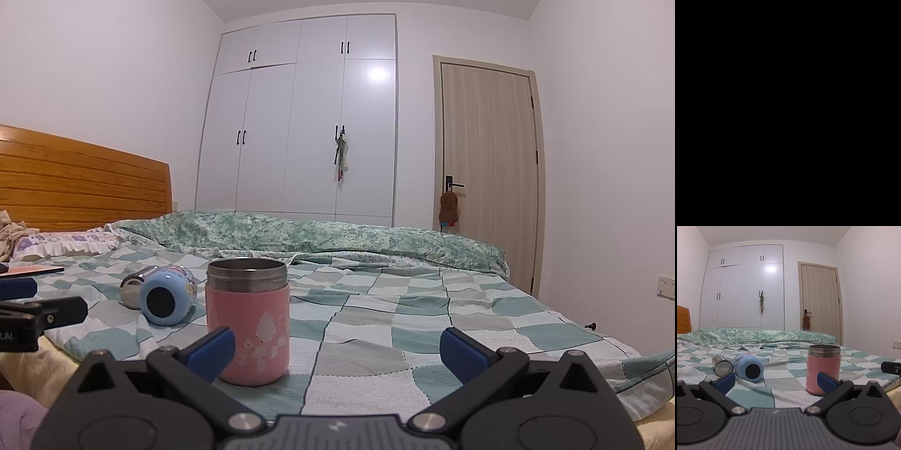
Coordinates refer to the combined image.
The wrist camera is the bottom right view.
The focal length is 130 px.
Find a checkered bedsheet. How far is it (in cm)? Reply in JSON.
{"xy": [780, 380], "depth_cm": 37.7}
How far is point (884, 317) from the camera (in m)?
1.314
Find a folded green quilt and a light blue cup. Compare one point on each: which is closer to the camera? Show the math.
Folded green quilt: pixel (756, 336), depth ~ 123.8 cm
Light blue cup: pixel (749, 368), depth ~ 35.6 cm
Depths: 35.6 < 123.8
Closer to the camera: light blue cup
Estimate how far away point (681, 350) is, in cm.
80.4
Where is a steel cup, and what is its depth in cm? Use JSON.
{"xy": [722, 364], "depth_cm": 39.3}
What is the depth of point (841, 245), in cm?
202.9
